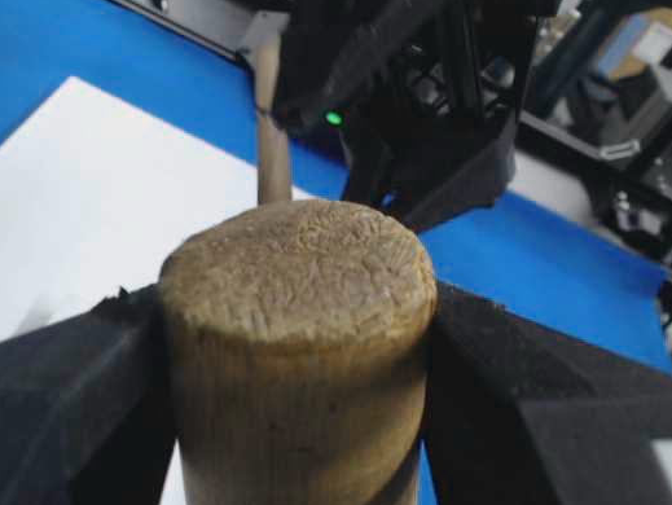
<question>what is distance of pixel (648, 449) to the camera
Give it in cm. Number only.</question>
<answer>9.0</answer>
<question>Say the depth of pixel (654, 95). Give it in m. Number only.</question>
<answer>2.620</answer>
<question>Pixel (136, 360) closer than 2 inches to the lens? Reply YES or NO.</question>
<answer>NO</answer>
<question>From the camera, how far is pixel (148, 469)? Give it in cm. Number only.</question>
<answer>13.1</answer>
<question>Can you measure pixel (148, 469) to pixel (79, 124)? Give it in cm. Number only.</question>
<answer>45.9</answer>
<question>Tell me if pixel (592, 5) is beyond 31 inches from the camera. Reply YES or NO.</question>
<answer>YES</answer>
